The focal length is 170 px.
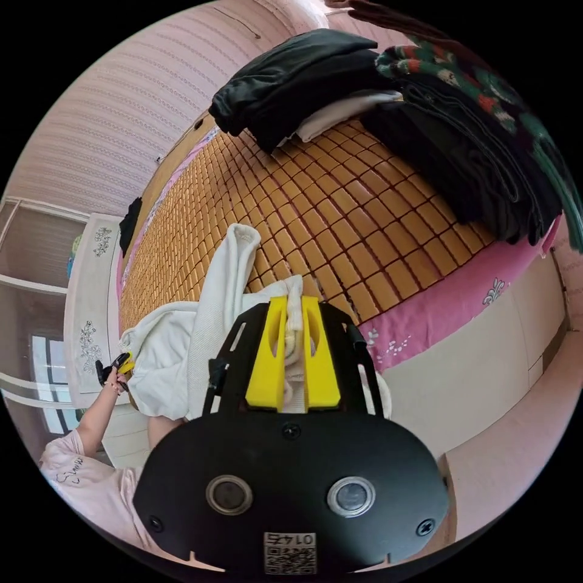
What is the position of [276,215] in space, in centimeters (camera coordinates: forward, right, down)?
(24.8, -2.5, -12.9)

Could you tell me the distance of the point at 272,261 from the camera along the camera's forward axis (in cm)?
24.3

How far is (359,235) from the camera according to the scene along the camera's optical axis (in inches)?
7.30

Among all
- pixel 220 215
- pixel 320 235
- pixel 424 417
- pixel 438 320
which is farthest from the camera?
pixel 424 417

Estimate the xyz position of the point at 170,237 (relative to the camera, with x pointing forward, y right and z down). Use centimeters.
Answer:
(47.2, -41.6, -20.8)

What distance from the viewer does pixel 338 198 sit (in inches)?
7.91

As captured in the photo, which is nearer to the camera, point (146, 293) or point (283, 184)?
point (283, 184)

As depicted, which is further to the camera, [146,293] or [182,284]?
[146,293]

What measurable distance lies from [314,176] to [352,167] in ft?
0.196

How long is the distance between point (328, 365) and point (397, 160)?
26.7 centimetres

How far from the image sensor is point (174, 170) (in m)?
0.649

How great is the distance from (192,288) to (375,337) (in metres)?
0.365

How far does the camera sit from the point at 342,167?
0.200 m

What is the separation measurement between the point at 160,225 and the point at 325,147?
709 mm

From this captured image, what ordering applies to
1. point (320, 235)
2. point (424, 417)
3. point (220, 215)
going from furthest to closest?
point (424, 417), point (220, 215), point (320, 235)

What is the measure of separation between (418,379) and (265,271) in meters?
0.714

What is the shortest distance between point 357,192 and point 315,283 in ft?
0.436

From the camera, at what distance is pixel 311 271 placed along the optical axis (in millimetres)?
214

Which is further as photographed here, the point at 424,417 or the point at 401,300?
the point at 424,417

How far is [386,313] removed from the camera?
167mm

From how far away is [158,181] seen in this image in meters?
0.853

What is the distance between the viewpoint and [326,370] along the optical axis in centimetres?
7.0

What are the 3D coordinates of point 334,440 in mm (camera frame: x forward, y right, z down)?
(41, 13, 44)
